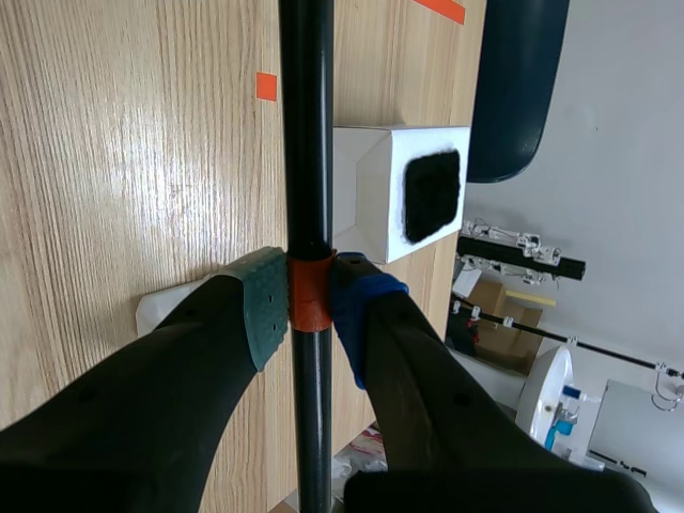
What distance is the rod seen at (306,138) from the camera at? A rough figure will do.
approx. 9 cm

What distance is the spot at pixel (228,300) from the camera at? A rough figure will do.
approx. 9 cm

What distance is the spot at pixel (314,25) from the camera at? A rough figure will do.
approx. 9 cm

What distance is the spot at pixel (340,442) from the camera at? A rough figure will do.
approx. 52 cm

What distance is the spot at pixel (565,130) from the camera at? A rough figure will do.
approx. 150 cm

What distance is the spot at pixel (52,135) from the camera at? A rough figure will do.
approx. 22 cm

